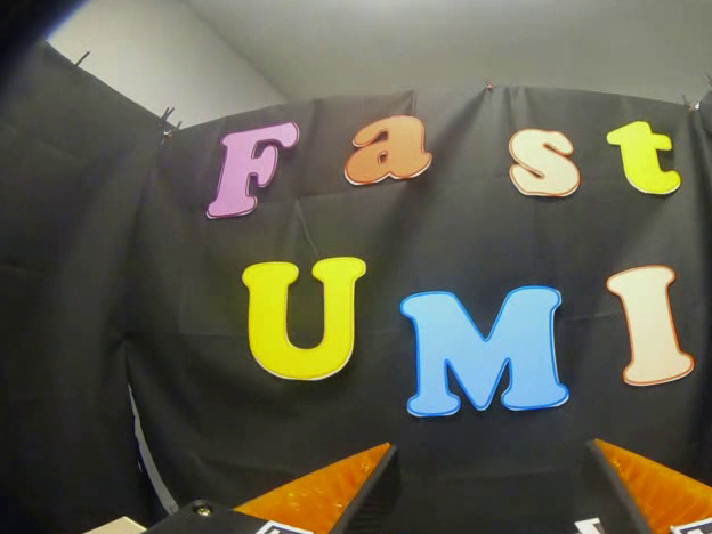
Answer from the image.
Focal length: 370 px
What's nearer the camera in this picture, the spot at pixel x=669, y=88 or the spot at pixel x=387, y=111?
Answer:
The spot at pixel x=387, y=111.
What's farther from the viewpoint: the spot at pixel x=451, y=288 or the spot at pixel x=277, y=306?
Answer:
The spot at pixel x=277, y=306.
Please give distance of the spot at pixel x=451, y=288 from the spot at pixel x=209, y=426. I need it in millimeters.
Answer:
~786 mm.
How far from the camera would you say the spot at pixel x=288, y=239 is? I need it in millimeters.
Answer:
~987 mm.
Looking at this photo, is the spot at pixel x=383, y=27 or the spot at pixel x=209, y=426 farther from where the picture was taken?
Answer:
The spot at pixel x=383, y=27.
